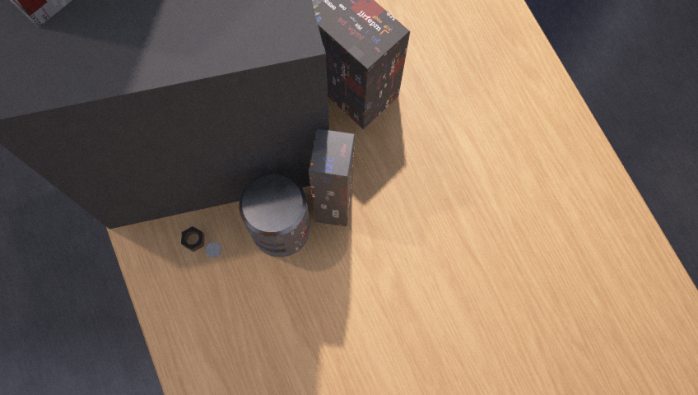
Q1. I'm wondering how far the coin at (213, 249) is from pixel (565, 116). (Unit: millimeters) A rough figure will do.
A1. About 487 millimeters

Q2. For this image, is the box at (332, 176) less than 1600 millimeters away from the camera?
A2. Yes

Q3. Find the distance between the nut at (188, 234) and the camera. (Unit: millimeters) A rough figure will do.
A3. About 833 millimeters

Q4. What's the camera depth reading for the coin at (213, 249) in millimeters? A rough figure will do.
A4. About 835 millimeters

